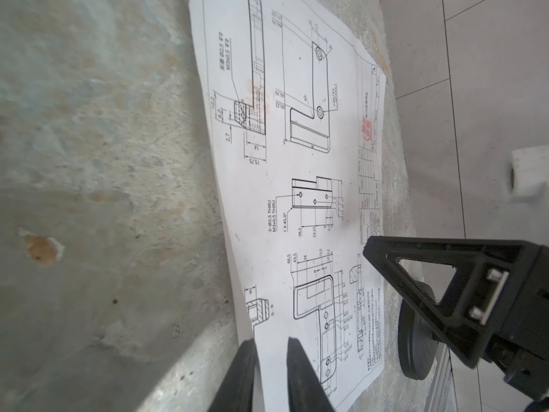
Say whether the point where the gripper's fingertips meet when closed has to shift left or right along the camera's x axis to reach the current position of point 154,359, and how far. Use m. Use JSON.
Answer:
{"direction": "left", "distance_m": 0.045}

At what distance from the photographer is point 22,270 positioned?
0.211 ft

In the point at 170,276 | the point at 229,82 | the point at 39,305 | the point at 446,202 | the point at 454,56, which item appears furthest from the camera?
the point at 446,202

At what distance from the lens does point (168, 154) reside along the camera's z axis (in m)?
0.094

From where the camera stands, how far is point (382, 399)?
224 millimetres

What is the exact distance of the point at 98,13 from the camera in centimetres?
8.2

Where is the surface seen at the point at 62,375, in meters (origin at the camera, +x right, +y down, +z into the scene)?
(-0.066, 0.049, 0.068)

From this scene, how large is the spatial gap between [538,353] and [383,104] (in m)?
0.223

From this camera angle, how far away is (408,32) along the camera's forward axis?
0.322 metres

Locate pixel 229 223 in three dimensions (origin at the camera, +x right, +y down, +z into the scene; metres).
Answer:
(-0.022, 0.008, 0.110)

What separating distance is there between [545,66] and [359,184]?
0.862ft

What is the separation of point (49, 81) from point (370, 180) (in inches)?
8.62

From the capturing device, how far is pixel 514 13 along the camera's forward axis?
0.264 m

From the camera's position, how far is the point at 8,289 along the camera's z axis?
0.204ft

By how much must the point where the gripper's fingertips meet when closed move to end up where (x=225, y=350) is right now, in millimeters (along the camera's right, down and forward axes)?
(-22, 8, 13)

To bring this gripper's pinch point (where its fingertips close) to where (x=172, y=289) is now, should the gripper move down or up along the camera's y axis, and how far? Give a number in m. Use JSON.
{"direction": "up", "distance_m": 0.024}

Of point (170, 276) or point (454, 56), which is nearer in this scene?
point (170, 276)

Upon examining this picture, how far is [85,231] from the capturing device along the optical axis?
0.075 metres

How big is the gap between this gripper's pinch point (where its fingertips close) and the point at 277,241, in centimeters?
5.3

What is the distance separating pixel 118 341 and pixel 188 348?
27mm

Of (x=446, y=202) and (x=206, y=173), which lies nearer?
(x=206, y=173)

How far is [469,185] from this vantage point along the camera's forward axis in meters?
0.336

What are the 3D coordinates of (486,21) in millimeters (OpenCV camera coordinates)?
(247, -199, 278)

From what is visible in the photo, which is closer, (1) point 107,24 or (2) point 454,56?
(1) point 107,24

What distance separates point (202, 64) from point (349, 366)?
21.6 centimetres

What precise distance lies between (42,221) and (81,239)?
11 millimetres

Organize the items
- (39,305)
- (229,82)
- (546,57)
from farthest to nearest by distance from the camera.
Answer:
(546,57)
(229,82)
(39,305)
